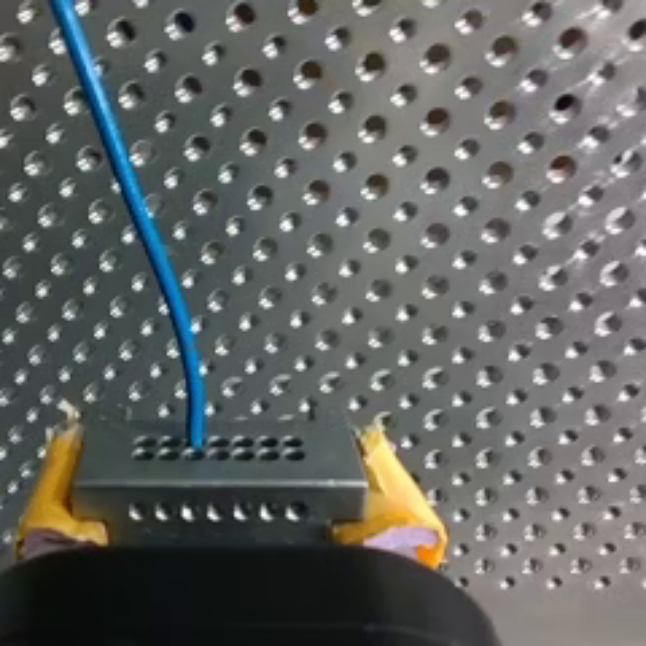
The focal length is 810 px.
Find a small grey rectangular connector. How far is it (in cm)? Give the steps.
Pixel: (262, 488)
Edge pixels: (76, 478), (364, 482)
Size in pixels = √((364 − 76)² + (482 − 478)²) = 288 px
Physical size ≈ 4.0 cm
Distance from the camera = focal length × physical size ÷ size in pixels = 810 × 4.0 ÷ 288 = 11.2 cm
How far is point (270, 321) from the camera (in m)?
0.32
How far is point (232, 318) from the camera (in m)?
0.32
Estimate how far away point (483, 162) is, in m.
0.27
